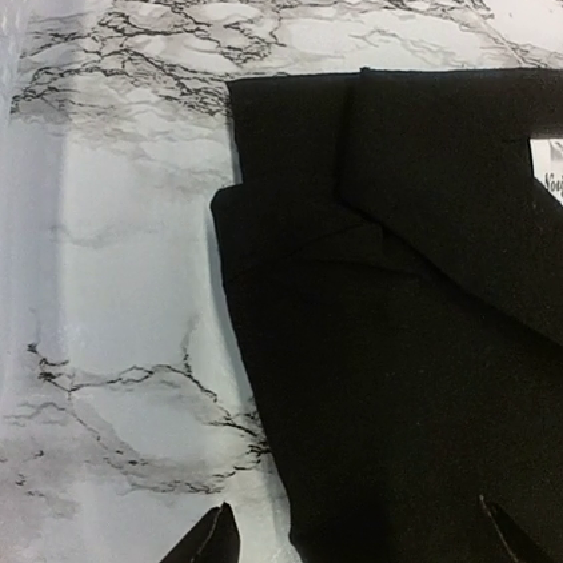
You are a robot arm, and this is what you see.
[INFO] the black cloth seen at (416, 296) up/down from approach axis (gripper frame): Up 0.04m.
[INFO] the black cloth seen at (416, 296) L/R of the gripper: Right.
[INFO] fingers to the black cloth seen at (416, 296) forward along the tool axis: 0.05m.
